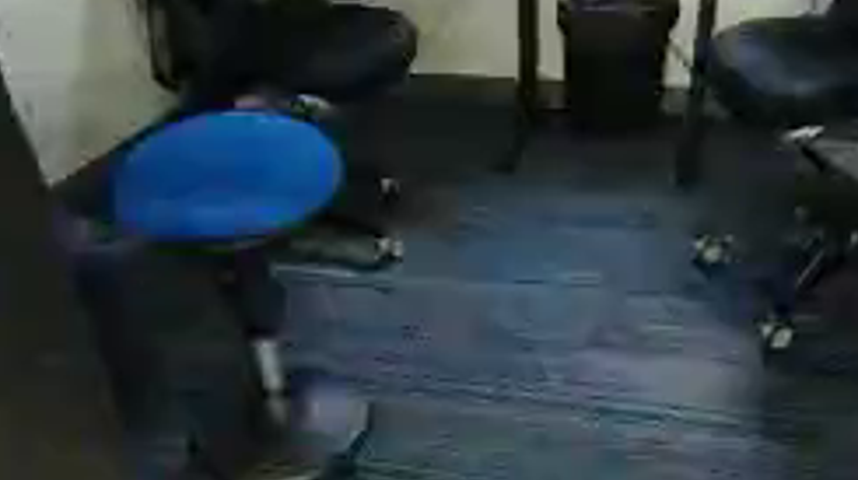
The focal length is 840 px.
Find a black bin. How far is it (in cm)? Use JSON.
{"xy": [618, 54], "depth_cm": 256.3}
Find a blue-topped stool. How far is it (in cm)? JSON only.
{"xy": [229, 180], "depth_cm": 113.6}
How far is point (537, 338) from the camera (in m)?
1.766
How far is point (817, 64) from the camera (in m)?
1.513
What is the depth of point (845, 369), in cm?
165.1
